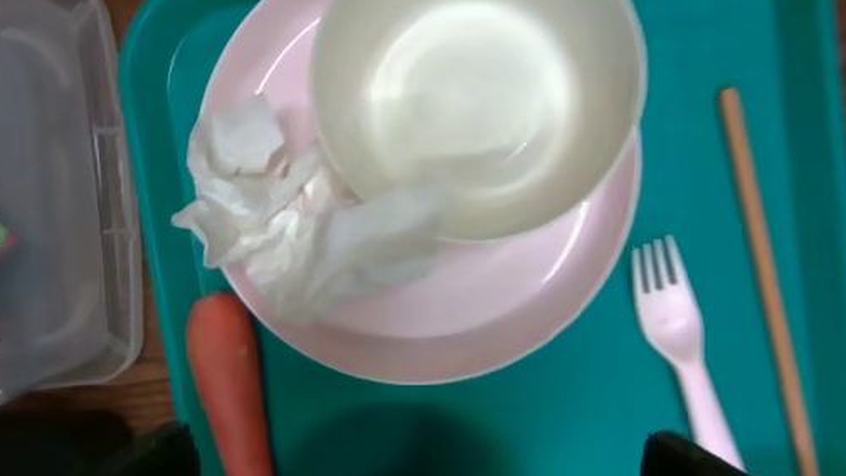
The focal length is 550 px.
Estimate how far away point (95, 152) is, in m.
0.254
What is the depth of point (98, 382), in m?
0.255
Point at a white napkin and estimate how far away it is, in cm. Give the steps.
Location: (323, 248)
Endpoints: (187, 164), (413, 280)
Span in the image = √((413 − 187)² + (280 − 164)²) = 254 px
Actual span ≈ 8.8 cm
Distance from the camera = focal length × actual span / span in the image = 550 × 8.8 / 254 = 19.1 cm
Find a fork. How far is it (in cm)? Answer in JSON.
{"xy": [666, 308], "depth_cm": 23.9}
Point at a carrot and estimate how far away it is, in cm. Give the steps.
Location: (222, 343)
Endpoints: (213, 432), (266, 424)
Span in the image = √((266 − 213)² + (432 − 424)²) = 54 px
Actual span ≈ 2.3 cm
Distance from the camera = focal length × actual span / span in the image = 550 × 2.3 / 54 = 23.4 cm
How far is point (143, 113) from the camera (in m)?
0.247
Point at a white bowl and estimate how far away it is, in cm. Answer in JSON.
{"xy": [480, 69], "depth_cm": 23.4}
